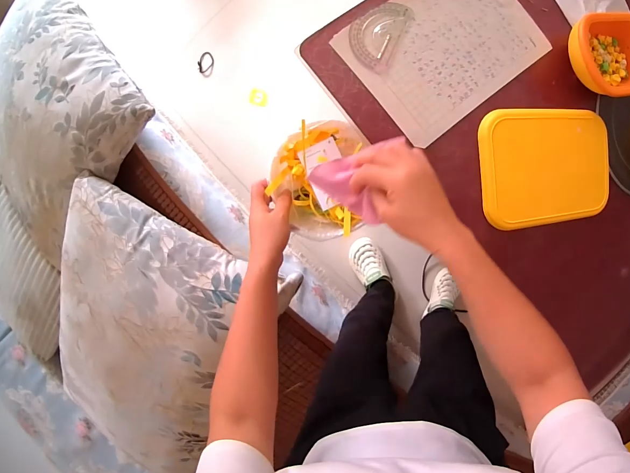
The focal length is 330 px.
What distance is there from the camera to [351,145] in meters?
0.498

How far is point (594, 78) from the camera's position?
0.854 feet

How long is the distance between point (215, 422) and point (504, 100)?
0.526 meters

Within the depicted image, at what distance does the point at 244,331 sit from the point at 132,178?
541mm

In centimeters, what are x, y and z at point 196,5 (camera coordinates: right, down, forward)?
(-48.9, -79.1, 93.5)

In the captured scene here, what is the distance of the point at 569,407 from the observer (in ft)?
0.644

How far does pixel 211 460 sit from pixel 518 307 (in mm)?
342

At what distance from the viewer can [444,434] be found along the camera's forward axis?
0.383m

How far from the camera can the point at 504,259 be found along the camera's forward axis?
0.982 m

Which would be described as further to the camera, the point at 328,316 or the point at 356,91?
the point at 328,316

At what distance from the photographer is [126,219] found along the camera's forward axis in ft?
1.853

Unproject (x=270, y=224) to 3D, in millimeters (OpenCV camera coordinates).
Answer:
(-58, -15, 427)

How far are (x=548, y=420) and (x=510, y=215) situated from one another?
0.849 ft

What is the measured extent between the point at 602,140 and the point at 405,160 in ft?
1.013

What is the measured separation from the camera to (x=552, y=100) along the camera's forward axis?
335 millimetres

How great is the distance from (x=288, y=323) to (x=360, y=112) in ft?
1.717

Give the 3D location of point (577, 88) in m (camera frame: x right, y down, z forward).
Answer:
(0.359, -0.209, 0.322)

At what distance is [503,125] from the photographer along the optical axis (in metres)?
0.336

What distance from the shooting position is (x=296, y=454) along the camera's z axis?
42.9 cm
